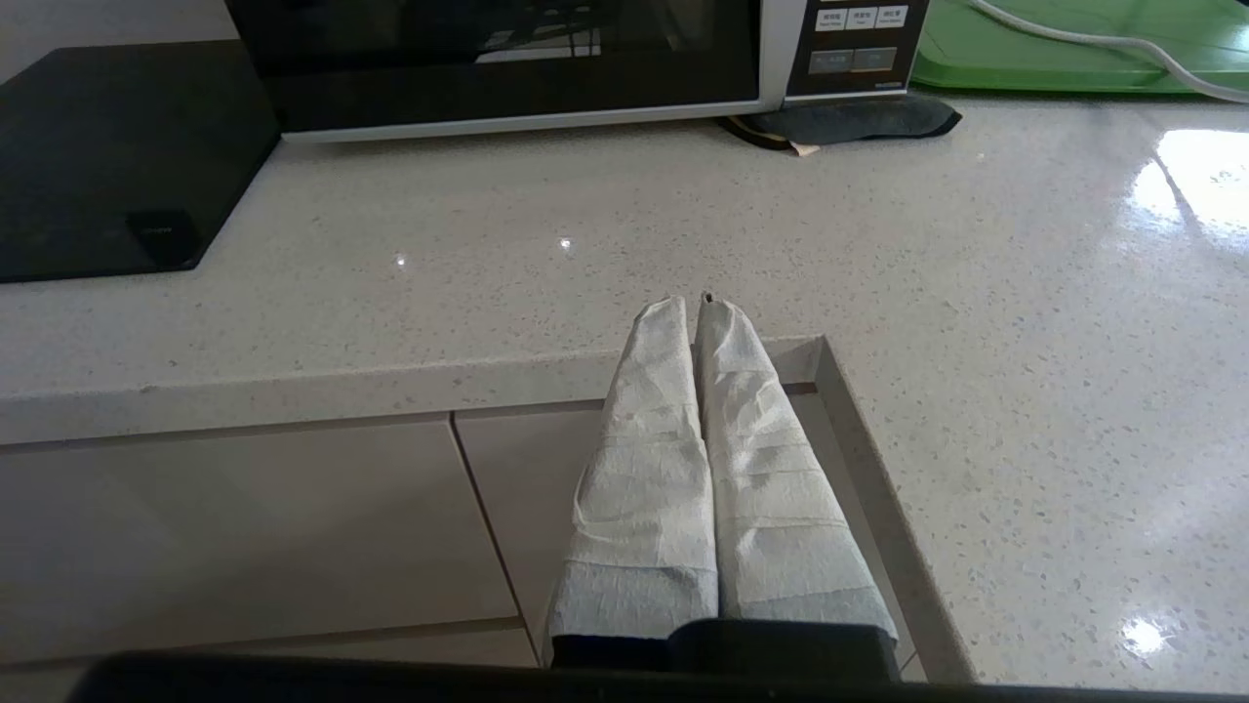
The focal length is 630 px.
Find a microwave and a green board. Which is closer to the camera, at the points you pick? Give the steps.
Microwave: pixel (379, 69), depth ≈ 43.4 cm
Green board: pixel (978, 55), depth ≈ 57.5 cm
Depths: 43.4 < 57.5
Closer: microwave
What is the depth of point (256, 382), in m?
0.335
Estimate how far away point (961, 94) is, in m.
0.559
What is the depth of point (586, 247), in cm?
41.1
